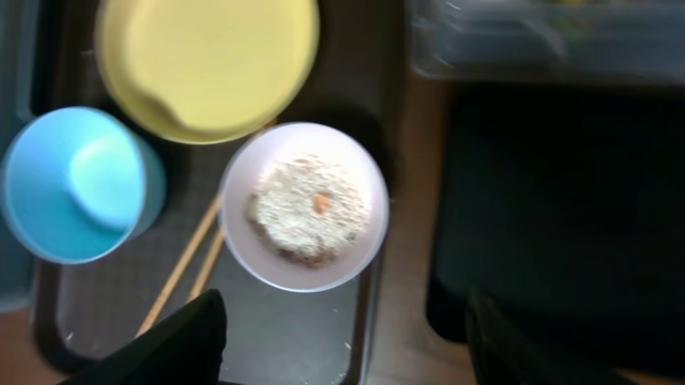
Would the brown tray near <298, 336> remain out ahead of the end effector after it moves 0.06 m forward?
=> Yes
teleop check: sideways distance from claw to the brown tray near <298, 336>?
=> Maybe 36 mm left.
